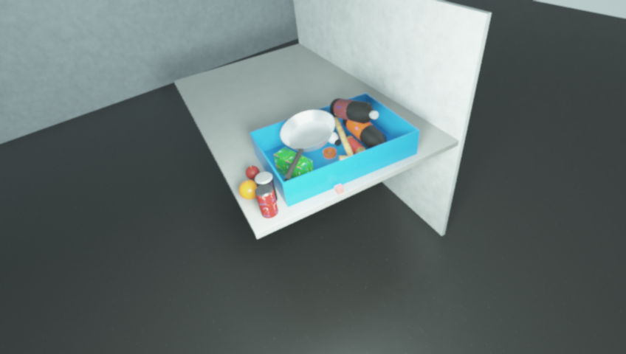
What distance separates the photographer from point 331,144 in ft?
5.232

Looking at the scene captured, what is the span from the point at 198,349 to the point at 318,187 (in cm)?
96.4

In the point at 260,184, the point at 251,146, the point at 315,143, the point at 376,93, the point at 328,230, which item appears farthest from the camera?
the point at 328,230

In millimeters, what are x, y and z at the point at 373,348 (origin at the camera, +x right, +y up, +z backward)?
(265, -746, -1510)

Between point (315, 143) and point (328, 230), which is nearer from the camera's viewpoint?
point (315, 143)

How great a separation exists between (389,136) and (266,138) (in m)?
0.560

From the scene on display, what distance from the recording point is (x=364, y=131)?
1506 millimetres

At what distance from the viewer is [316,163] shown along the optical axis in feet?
4.919

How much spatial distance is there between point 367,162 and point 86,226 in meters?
1.982

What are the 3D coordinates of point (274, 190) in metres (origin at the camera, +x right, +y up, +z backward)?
(-0.144, -0.052, -1.315)

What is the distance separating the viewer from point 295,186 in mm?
1276

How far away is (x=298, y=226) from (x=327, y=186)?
79.8 cm

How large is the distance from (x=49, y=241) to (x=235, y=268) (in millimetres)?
1298

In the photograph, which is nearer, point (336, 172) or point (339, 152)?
point (336, 172)

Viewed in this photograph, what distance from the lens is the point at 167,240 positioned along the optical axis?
6.964ft

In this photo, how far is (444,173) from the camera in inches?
66.81

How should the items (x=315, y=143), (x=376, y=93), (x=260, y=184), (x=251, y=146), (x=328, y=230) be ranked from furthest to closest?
(x=328, y=230)
(x=376, y=93)
(x=251, y=146)
(x=315, y=143)
(x=260, y=184)

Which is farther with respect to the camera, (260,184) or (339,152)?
(339,152)

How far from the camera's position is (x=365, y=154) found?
52.76 inches

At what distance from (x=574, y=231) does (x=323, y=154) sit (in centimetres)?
144.1

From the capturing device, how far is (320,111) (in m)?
1.523

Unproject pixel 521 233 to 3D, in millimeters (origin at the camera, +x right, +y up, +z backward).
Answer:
(1127, -305, -1877)

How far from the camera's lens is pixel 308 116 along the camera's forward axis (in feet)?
5.086
